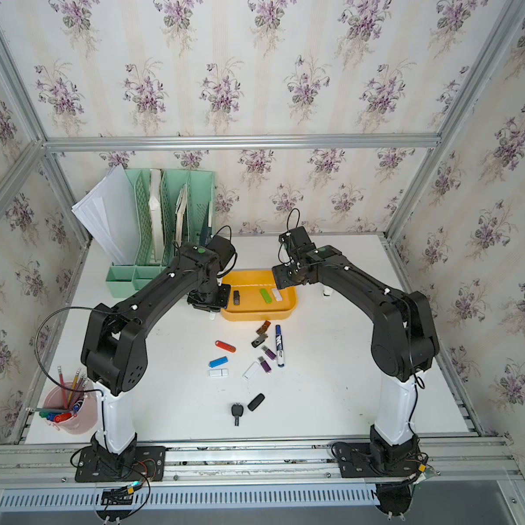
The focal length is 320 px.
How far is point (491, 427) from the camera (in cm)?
82.1
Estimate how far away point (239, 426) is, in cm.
79.7
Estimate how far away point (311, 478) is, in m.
0.733
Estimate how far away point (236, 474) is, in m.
0.738
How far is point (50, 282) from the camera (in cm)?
103.2
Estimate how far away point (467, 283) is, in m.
0.909
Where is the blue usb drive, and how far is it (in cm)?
(222, 361), 91.2 cm
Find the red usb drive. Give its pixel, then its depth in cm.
(223, 345), 94.5 cm
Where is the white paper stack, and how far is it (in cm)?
(110, 209), 96.0 cm
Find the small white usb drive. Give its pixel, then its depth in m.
(212, 372), 0.882 m
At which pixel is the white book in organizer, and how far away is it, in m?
(155, 204), 0.945 m
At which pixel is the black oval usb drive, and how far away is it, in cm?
(260, 397), 84.6 cm
